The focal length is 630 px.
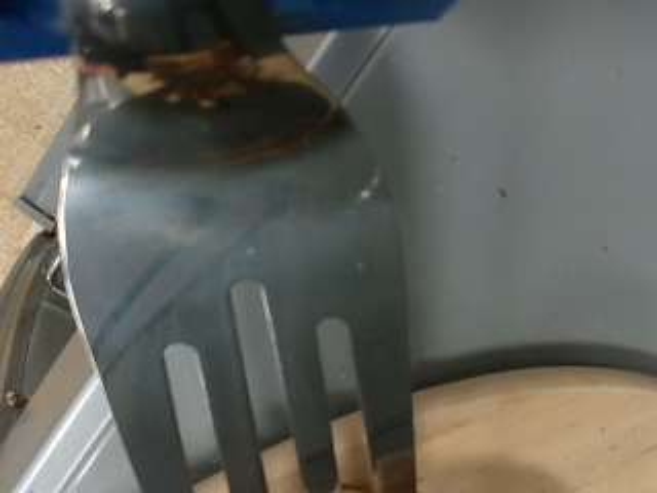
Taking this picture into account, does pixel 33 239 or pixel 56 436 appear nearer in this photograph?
pixel 56 436

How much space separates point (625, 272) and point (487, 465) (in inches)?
2.13

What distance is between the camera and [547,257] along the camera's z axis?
0.142m

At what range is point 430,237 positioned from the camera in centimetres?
13.6

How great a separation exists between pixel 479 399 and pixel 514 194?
0.146ft

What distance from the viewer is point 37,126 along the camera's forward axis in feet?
1.158

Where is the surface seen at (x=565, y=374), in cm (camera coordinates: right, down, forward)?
(5.0, 2.9, 14.0)

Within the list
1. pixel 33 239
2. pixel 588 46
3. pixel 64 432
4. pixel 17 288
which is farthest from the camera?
pixel 33 239

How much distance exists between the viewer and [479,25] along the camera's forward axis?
12.2 centimetres

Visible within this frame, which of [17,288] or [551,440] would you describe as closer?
[551,440]

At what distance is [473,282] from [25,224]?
260mm

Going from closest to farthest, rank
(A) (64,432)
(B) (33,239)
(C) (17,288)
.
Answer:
(A) (64,432), (C) (17,288), (B) (33,239)

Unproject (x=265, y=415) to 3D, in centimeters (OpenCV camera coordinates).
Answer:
(-1.4, 3.4, 12.3)

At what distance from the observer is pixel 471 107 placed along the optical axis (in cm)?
12.7

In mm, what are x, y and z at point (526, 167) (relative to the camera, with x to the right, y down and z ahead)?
(40, -16, 133)

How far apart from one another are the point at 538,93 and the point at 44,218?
24.9 centimetres

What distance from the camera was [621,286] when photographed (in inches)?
5.78

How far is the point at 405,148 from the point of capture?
0.128m

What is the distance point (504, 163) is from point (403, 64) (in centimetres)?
3.0

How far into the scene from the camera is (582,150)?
133mm

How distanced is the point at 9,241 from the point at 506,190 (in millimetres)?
289

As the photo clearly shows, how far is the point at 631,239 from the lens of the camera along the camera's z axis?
0.468ft
